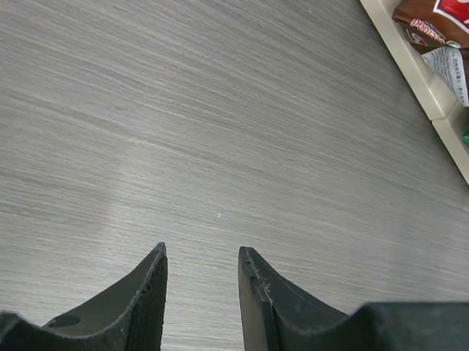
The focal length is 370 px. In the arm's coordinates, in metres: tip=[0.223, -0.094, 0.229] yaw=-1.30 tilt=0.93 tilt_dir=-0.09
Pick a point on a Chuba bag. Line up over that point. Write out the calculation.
Chuba bag: at (464, 33)
Going straight down, the gripper lands at: (110, 225)
Error right in the image ~ 0.350 m
Error up in the image ~ 0.202 m
Image right, in the arm's axes = (cos(yaw), sin(yaw)) = (cos(-1.30), sin(-1.30)) = (0.267, -0.964)
Image up, in the arm's axes = (-sin(yaw), cos(yaw)) = (0.964, 0.267)
Move = error right * image right + error up * image up = 0.350 * (0.267, -0.964) + 0.202 * (0.964, 0.267) = (0.288, -0.283) m
Target = tip + move = (0.223, -0.094) + (0.288, -0.283) = (0.511, -0.377) m
Distance to move = sqrt(0.288**2 + (-0.283)**2) = 0.404 m
Lined up before the move (within 0.02 m)? 0.404 >= 0.02, so no
